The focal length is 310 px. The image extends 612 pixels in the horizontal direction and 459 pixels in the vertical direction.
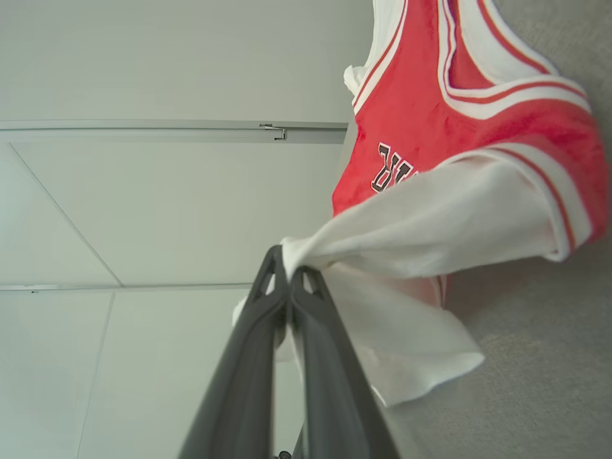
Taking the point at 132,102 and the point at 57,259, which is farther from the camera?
the point at 57,259

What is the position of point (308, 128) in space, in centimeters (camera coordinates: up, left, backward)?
(26.2, -0.7, -81.4)

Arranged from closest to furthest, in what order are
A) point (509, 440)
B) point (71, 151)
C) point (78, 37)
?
point (509, 440)
point (78, 37)
point (71, 151)

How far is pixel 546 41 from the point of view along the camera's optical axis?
15.4 cm

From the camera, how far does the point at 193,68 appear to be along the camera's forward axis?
2.088ft

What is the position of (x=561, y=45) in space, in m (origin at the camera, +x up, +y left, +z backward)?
(0.085, -0.118, -0.148)

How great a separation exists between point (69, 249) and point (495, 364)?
1.237 meters

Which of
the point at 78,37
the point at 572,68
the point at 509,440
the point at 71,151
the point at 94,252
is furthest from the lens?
the point at 94,252

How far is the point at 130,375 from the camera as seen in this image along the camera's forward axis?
3.611ft

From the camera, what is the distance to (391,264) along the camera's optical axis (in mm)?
112

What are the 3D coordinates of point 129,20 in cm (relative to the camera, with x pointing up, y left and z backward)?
(39.0, 32.8, -54.4)

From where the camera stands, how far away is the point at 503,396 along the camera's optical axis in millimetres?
228

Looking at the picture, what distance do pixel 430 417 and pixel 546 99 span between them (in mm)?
323

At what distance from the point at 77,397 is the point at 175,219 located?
74.2 centimetres

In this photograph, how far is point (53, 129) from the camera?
674 millimetres

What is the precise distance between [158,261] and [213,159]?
0.542m

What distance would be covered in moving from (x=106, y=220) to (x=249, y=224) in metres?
0.454

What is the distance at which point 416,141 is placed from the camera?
24.1 cm

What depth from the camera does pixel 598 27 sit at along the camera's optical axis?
0.133 m

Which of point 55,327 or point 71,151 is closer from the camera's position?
point 71,151

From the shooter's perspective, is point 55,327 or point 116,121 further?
point 55,327

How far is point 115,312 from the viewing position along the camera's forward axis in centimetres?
120.2

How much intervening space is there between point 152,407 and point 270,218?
0.797 meters
